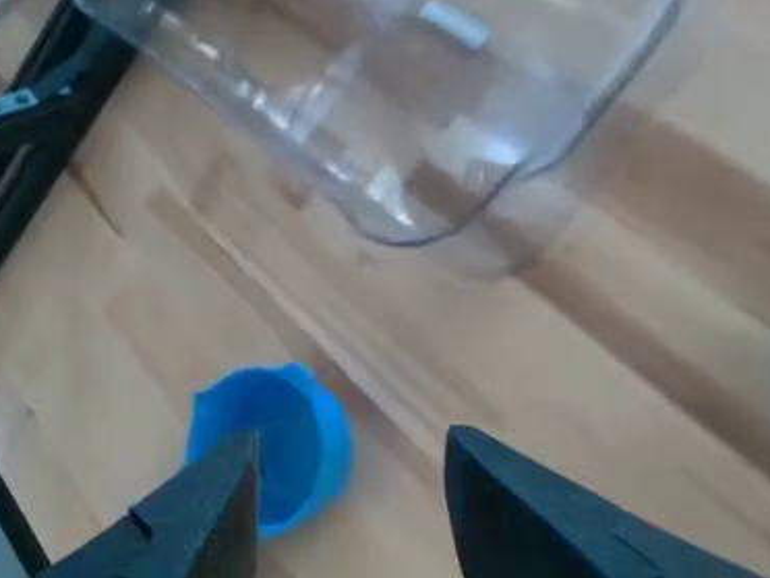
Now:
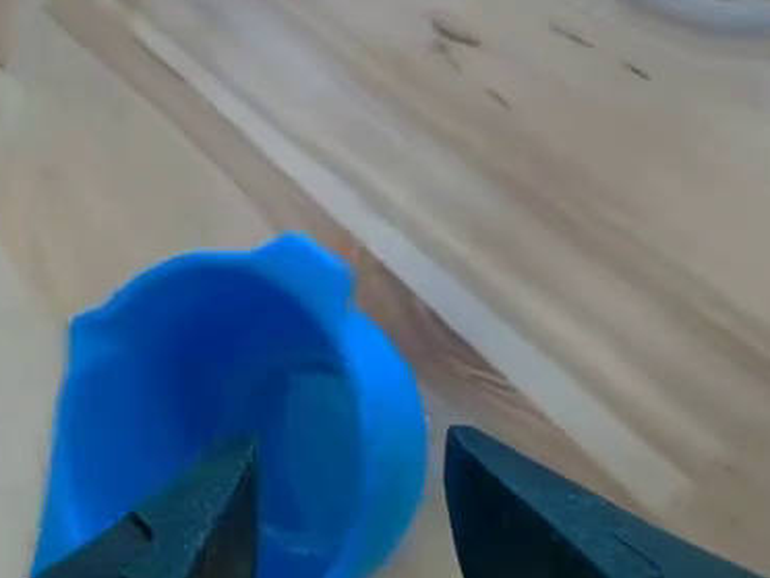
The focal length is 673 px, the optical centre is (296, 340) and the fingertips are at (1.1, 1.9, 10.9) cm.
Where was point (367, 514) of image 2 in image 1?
[324, 474]
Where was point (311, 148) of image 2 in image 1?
[301, 303]
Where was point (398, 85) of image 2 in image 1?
[341, 278]
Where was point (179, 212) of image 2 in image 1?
[234, 333]
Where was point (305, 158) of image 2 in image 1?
[298, 308]
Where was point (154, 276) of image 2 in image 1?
[240, 380]
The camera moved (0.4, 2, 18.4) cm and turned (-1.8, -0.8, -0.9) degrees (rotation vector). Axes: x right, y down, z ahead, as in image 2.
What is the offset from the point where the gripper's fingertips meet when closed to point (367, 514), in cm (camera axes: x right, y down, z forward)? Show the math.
Same point in image 1: (324, 474)
Lens distortion: small
With the camera's turn undone = (324, 474) rotated by (1.8, 0.8, 0.9) degrees = (331, 453)
Shift in y = 453 - 514 = -61 px
Pixels from centre = 453 - 340 = 113 px
Depth = (focal length * move down - pixels from centre * move ahead) / shift = (673 * 2 - 113 * 18.4) / (-61) = (1346 - 2079.2) / (-61) = -733.2 / (-61) = 12.0 cm
Right of the camera = (x - centre x) * depth / focal length = (367 - 296) * 12.0 / 673 = 1.3 cm
Down from the camera = (y - centre y) * depth / focal length = (514 - 340) * 12.0 / 673 = 3.1 cm
From the fingertips = (right, down, depth) - fingertips = (1.3, 3.1, 12.0) - (1.1, 1.9, 10.9) = (0.2, 1.2, 1.1) cm
If I closed now, would that point be between the fingertips? maybe
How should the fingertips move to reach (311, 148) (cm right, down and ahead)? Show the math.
Same point in image 1: (301, 303)
Lens distortion: small
With the camera's turn undone = (301, 303) rotated by (1.8, 0.8, 0.9) degrees = (311, 282)
Shift in y = 282 - 148 = 134 px
Pixels from centre = 282 - 340 = -58 px
Depth = (focal length * move down - pixels from centre * move ahead) / shift = (673 * 2 - (-58) * 18.4) / 134 = (1346 - (-1067.2)) / 134 = 2413.2 / 134 = 18.0 cm
Right of the camera = (x - centre x) * depth / focal length = (311 - 296) * 18.0 / 673 = 0.4 cm
Down from the camera = (y - centre y) * depth / focal length = (148 - 340) * 18.0 / 673 = -5.1 cm
From the fingertips = (right, down, depth) - fingertips = (0.4, -5.1, 18.0) - (1.1, 1.9, 10.9) = (-0.7, -7.0, 7.1) cm
If I closed now, would that point be between the fingertips? no
